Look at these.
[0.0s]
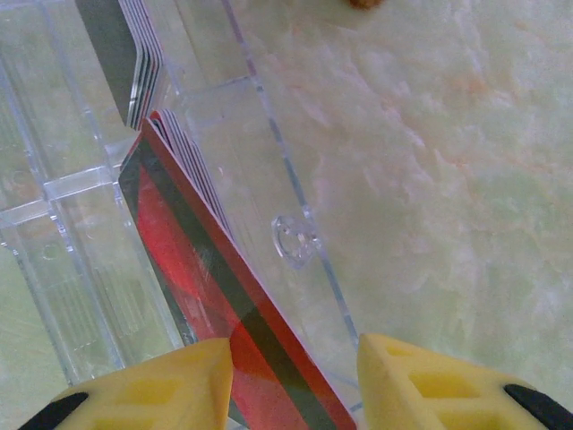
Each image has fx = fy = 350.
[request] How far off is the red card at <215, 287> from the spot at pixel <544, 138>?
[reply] 29.2 centimeters
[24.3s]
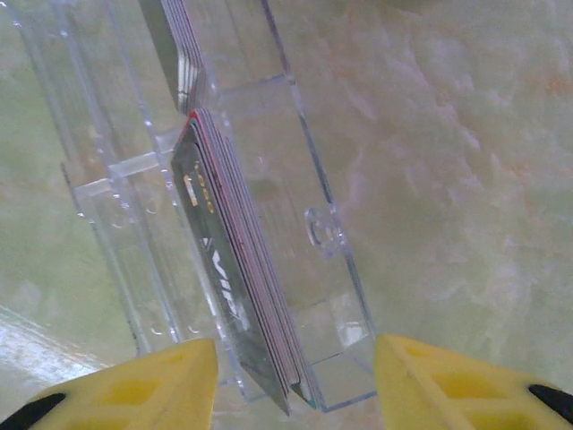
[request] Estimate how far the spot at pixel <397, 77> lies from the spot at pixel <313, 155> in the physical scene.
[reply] 6.9 centimeters
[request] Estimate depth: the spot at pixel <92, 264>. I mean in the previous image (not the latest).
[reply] 16.8 centimeters
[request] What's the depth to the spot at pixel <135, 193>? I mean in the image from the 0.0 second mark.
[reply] 10.1 centimeters
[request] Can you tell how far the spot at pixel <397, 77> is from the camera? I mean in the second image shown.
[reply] 20.5 centimeters
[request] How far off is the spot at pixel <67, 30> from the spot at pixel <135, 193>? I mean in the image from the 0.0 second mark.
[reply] 13.0 centimeters
